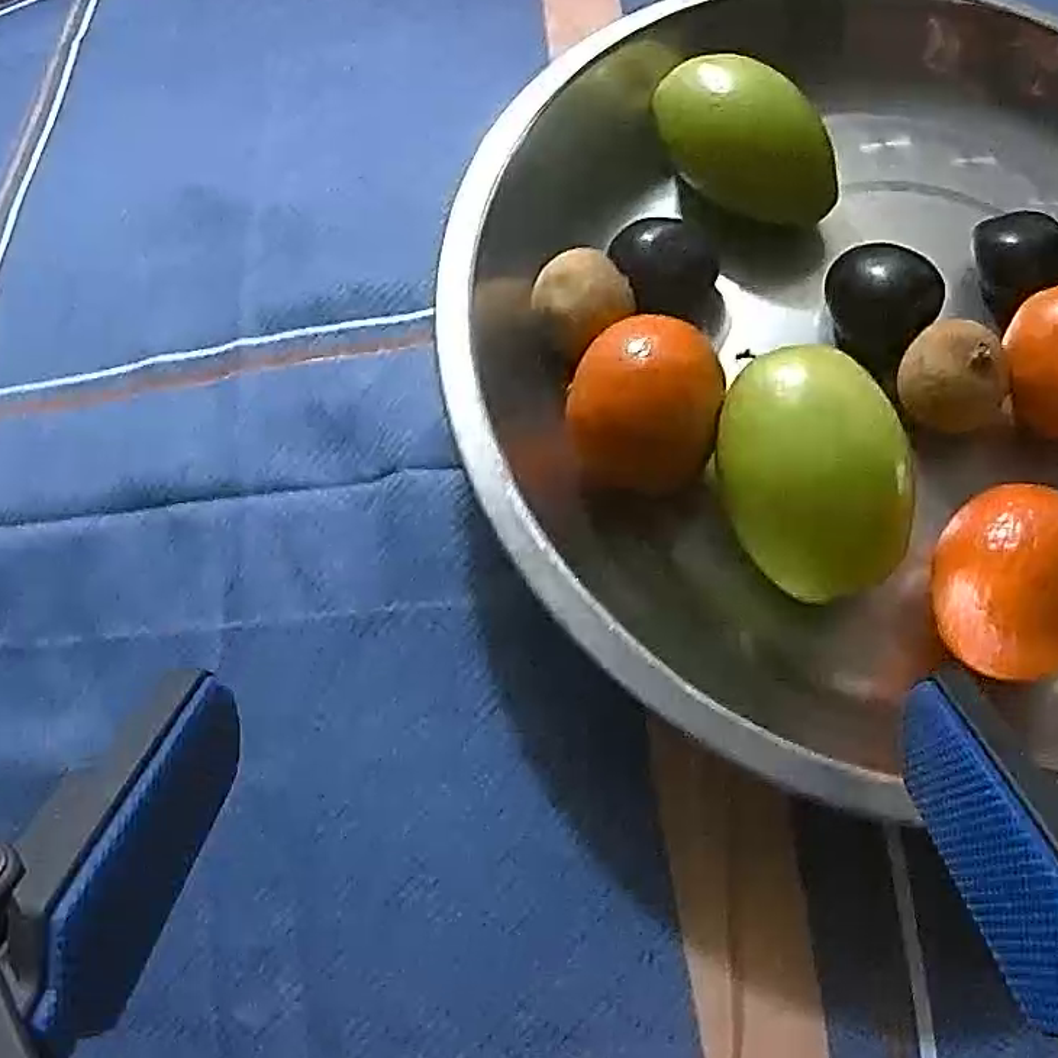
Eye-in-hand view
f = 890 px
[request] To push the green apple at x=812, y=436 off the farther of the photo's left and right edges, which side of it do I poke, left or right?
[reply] Right.
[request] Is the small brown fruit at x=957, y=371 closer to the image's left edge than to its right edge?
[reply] No.
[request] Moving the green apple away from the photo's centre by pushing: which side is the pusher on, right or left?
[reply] Left.
